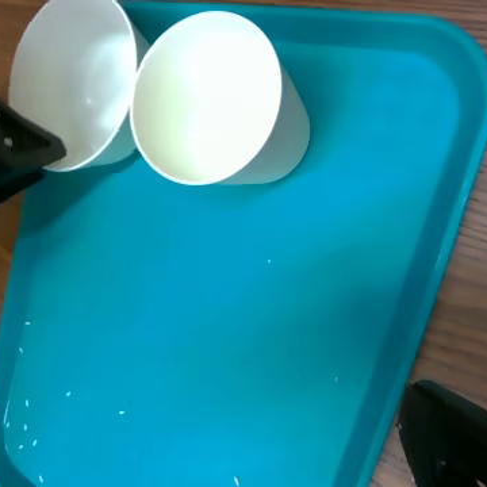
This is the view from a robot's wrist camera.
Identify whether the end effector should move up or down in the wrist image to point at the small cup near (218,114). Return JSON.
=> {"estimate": "up"}
